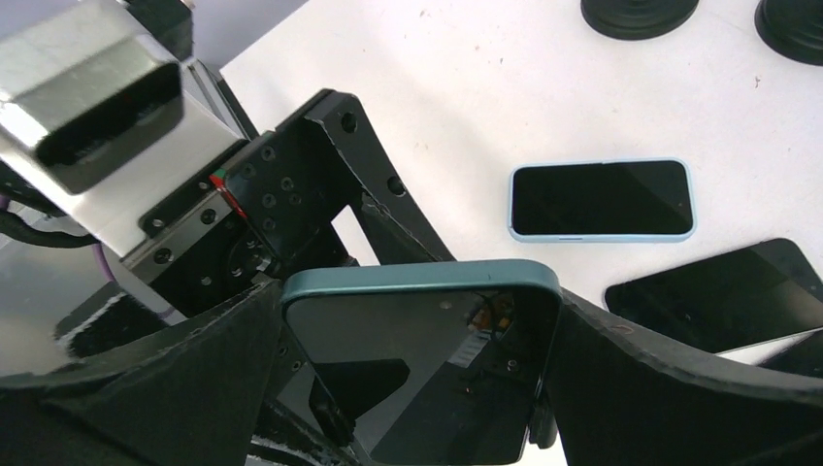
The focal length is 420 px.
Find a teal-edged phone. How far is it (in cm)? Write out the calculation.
Pixel: (421, 335)
Edge pixels: (312, 369), (546, 360)
Span in the image = sqrt((546 - 312)^2 + (369 - 360)^2) = 234 px
True span ≈ 7.6 cm
Depth = focal length * true span / span in the image = 420 * 7.6 / 234 = 13.6 cm
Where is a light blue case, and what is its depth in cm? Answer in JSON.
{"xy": [536, 238], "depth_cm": 37.9}
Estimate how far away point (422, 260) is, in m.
0.182
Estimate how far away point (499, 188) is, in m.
0.415
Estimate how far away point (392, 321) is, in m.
0.126
